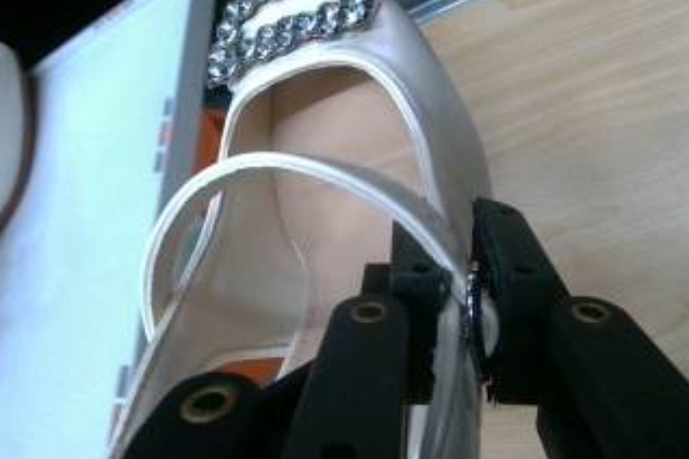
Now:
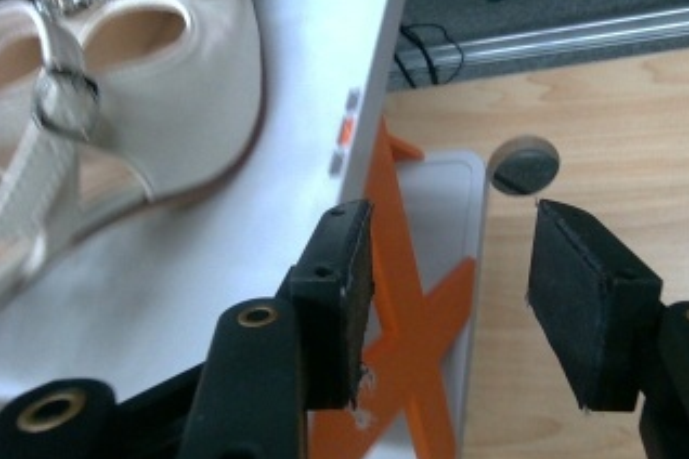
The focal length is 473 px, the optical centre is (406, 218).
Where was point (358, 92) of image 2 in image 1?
[171, 97]
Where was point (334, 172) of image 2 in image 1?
[160, 169]
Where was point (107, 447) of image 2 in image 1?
on the gripper
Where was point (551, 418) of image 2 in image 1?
hidden
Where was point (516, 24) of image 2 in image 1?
out of view
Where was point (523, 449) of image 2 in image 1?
hidden
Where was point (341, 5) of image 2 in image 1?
[160, 27]
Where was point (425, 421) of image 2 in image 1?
hidden
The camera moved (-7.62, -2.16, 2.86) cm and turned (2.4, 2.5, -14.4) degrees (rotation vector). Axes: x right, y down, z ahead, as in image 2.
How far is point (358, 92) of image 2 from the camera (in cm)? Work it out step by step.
Match in image 1: (171, 97)
Lens distortion: small
With the camera's turn undone = (171, 97) rotated by (-2.4, -2.5, 14.4) degrees = (184, 58)
Parallax in x = 184 - 358 = -174 px
Pixels from centre = 184 - 406 = -222 px
Depth = (focal length * move right - pixels from centre * move ahead) / parallax = (473 * (-7.62) - (-222) * 2.86) / (-174) = (-3604.26 - (-634.92)) / (-174) = -2969.34 / (-174) = 17.1 cm
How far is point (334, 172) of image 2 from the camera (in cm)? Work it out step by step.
Match in image 1: (160, 169)
Lens distortion: small
With the camera's turn undone = (160, 169) rotated by (-2.4, -2.5, 14.4) degrees = (153, 125)
Parallax in x = 153 - 334 = -181 px
Pixels from centre = 153 - 406 = -253 px
Depth = (focal length * move right - pixels from centre * move ahead) / parallax = (473 * (-7.62) - (-253) * 2.86) / (-181) = (-3604.26 - (-723.58)) / (-181) = -2880.68 / (-181) = 15.9 cm
